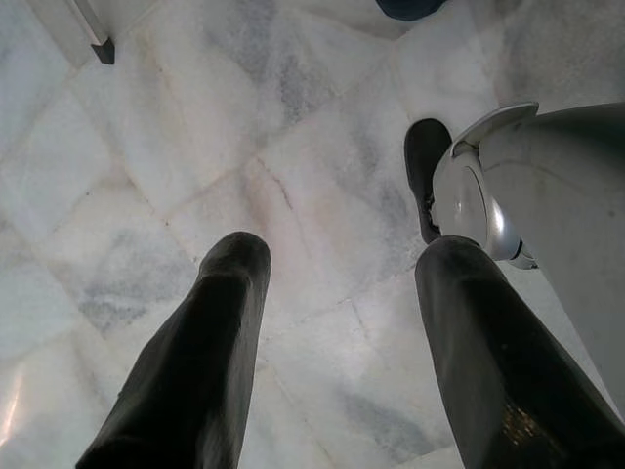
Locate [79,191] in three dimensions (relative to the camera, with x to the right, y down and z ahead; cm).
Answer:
(-39.2, -7.8, 65.8)

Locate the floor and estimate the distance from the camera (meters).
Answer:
[177,147], 0.619 meters

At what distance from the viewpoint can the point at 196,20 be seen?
1.865ft

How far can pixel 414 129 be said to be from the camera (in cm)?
55.6

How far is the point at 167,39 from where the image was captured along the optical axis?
1.905 ft

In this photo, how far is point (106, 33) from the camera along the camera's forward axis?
591 mm

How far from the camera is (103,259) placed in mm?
680

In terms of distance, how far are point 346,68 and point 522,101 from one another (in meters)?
0.249

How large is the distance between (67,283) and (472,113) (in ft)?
2.386

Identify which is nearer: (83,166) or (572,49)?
(572,49)

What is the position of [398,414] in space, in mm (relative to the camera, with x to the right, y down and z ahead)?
(147, 300, 661)

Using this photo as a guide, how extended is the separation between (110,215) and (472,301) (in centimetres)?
69.6

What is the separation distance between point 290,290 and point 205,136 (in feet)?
0.916

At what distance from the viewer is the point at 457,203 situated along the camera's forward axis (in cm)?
31.1

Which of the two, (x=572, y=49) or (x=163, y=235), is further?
(x=163, y=235)

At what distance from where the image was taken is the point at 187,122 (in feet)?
1.993

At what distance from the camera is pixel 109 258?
26.68 inches
